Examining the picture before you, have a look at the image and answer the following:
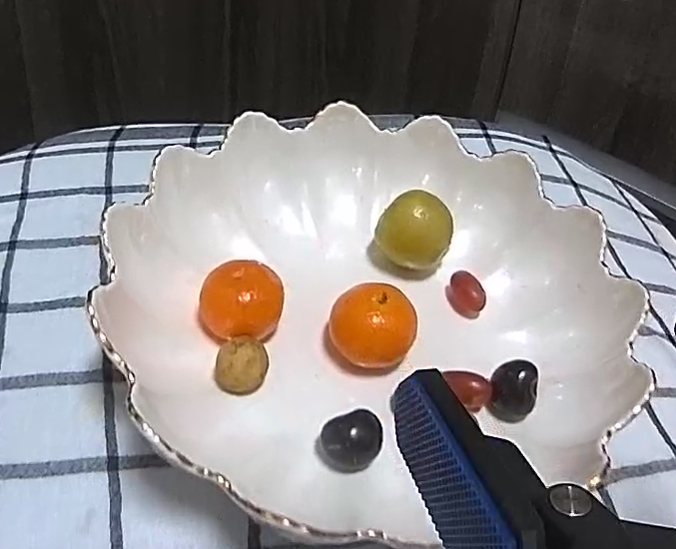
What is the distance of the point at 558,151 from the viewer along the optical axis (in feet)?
1.71

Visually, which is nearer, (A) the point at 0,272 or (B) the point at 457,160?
(A) the point at 0,272

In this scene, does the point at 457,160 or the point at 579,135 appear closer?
the point at 457,160

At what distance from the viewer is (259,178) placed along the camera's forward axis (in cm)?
37.1

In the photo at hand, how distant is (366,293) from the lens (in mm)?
314

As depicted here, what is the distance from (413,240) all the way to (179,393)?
160 millimetres

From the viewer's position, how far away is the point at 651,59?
547mm

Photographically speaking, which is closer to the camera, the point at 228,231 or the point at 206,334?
the point at 206,334

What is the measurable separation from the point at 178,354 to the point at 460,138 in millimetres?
324

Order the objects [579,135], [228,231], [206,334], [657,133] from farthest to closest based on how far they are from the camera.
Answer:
[579,135] > [657,133] > [228,231] > [206,334]

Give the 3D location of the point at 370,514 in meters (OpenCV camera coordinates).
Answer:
(0.018, 0.106, 0.258)

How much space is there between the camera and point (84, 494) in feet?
0.81

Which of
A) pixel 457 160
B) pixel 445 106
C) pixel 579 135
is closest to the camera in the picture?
pixel 457 160

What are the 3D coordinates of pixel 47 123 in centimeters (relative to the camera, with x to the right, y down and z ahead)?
(-30.8, -16.2, 59.0)

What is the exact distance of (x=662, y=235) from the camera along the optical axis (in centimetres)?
46.0

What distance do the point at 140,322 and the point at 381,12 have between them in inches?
21.14

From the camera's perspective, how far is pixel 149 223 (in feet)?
1.03

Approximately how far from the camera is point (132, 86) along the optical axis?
2.246ft

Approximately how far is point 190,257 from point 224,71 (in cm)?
58.3

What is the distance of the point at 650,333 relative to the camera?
374 millimetres

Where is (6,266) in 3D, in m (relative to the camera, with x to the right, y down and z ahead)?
(-0.200, -0.002, 0.335)

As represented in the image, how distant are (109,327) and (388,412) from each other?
14.4 centimetres

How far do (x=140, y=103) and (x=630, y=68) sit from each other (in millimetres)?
577
